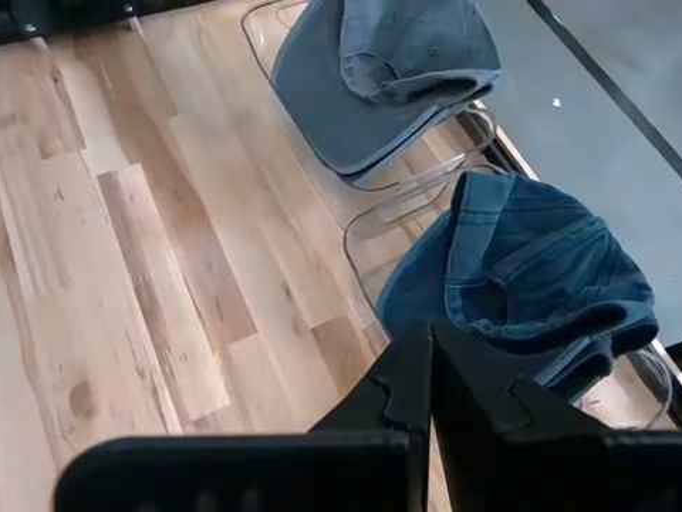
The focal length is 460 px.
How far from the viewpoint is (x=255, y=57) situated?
23.82 inches

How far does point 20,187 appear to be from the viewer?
507mm

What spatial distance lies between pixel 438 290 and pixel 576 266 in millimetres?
116

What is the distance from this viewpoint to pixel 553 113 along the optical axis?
176.1 centimetres

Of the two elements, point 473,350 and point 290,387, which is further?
point 290,387

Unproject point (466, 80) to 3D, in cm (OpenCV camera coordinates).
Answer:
(11.4, -15.9, 40.6)

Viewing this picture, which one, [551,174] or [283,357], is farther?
[551,174]

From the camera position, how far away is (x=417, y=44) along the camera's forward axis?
1.574 feet

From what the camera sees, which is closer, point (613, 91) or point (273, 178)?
point (273, 178)

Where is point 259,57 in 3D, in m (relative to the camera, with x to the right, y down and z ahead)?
(-0.103, -0.255, 0.605)

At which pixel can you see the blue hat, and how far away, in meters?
(539,278), 0.367 meters

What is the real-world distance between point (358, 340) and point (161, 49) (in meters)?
0.447

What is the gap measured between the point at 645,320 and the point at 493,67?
0.874 feet

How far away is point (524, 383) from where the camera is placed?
0.069 metres

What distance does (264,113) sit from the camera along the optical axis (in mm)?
567

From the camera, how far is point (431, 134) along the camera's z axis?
560 mm

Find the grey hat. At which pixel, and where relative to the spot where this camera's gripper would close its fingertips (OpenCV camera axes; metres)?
[384, 64], offset (0.026, -0.227, 0.390)

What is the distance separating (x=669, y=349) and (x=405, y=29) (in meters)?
0.452

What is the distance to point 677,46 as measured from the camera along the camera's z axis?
198.1 centimetres
